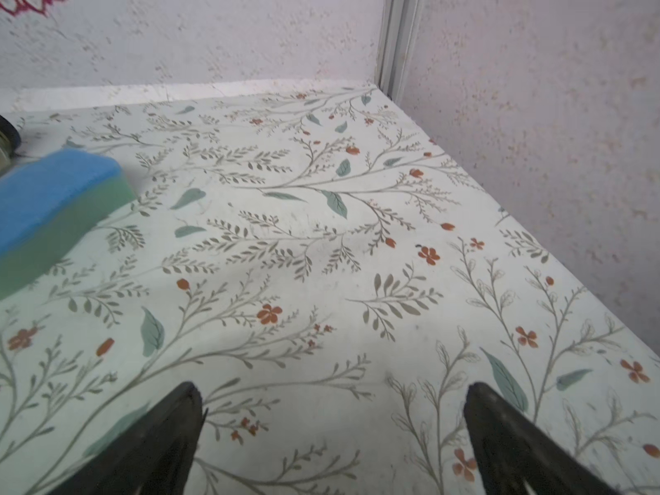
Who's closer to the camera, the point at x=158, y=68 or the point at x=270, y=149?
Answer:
the point at x=270, y=149
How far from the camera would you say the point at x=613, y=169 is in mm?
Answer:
218mm
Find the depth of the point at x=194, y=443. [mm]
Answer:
94mm
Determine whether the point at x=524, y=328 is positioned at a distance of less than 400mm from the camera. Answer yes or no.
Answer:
yes
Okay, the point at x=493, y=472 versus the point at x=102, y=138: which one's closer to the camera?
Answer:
the point at x=493, y=472
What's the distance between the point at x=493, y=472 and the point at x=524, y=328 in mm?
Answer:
129mm
